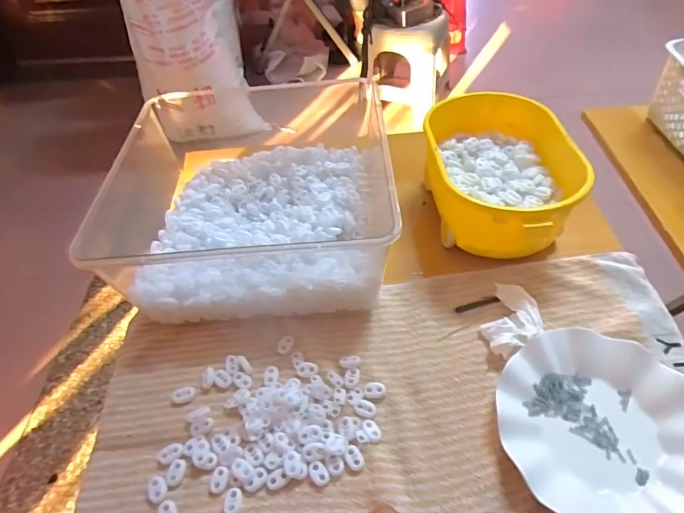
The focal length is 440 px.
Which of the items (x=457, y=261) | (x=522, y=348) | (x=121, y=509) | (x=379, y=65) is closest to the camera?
(x=121, y=509)

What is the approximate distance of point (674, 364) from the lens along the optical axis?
44.3cm

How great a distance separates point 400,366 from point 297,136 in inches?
51.77

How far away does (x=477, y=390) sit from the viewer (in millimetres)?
436

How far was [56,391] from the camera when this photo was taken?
995 mm

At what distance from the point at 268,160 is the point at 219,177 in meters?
0.075

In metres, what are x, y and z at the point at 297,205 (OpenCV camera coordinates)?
(-0.057, -0.066, 0.573)

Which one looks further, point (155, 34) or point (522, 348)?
point (155, 34)

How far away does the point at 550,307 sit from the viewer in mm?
502

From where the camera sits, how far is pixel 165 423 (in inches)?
17.17

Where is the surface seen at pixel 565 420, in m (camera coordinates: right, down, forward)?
(0.207, 0.152, 0.412)

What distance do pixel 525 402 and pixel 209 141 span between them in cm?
140.8

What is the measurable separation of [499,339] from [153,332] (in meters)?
0.360

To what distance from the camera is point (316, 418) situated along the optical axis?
42.3 cm

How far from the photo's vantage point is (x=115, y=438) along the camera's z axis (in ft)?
1.375

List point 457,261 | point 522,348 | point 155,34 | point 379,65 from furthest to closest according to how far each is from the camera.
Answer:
point 379,65, point 155,34, point 457,261, point 522,348

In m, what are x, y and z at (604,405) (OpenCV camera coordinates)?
(0.250, 0.141, 0.420)

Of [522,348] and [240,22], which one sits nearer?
[522,348]

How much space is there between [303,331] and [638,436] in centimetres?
32.9

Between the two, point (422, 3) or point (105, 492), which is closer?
point (105, 492)

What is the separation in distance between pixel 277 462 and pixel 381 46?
1.455 meters

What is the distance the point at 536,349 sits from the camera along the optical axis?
0.444m

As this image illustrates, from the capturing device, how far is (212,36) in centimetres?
140.8
